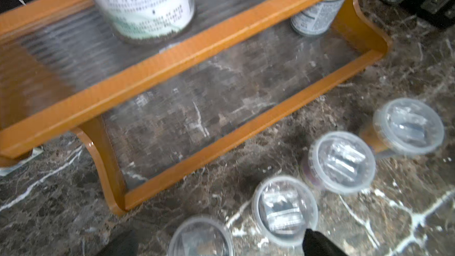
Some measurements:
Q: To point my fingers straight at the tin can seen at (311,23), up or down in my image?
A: up
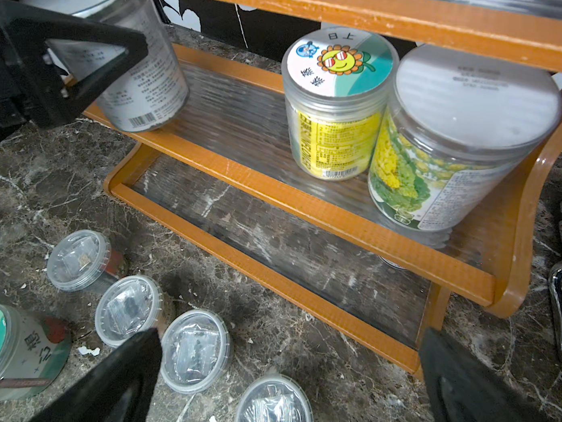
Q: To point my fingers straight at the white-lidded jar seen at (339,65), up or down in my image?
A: up
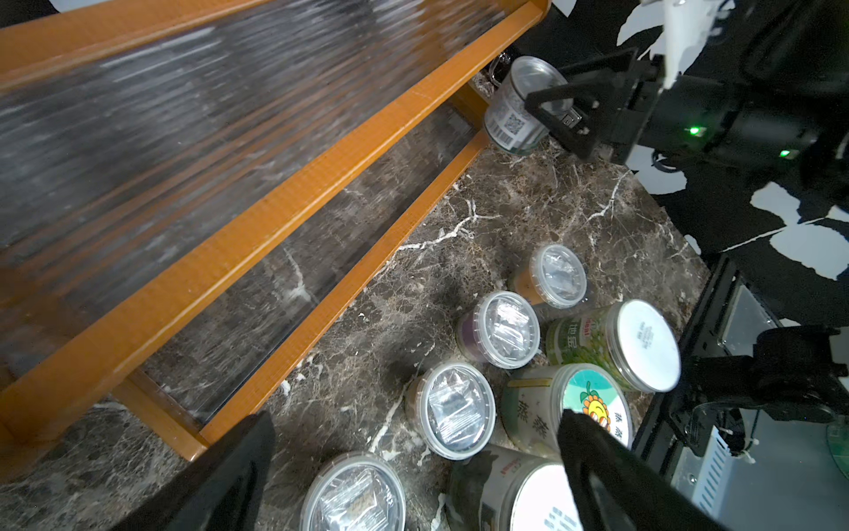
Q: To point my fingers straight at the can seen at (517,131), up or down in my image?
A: up
